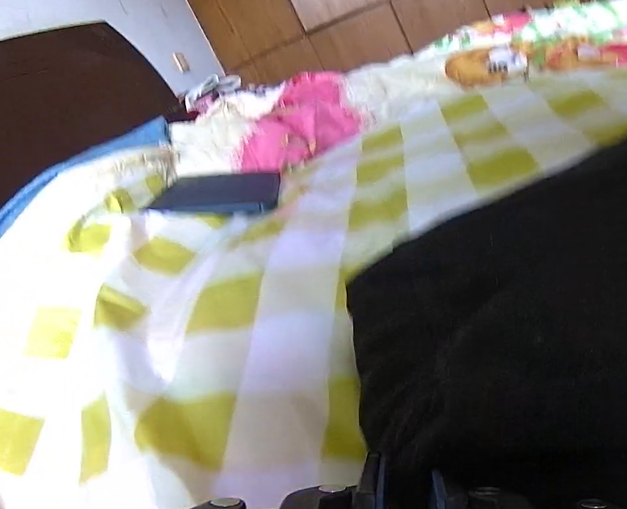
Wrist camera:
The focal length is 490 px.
Q1. I need the actual distance from pixel (259,57) to pixel (32,53), not the on-screen one. A rough figure will do.
A1. My estimate is 150 cm.

Q2. I need the actual distance from pixel (336,36) to pixel (161,112), not the on-screen one. A rough figure will do.
A2. My estimate is 122 cm.

Q3. I need the actual distance from pixel (53,188) to pixel (145,325), not the on-screen one. A rough figure will do.
A3. My estimate is 30 cm.

Q4. what depth is pixel (161,112) at
A rough figure will do.
A4. I'd estimate 135 cm.

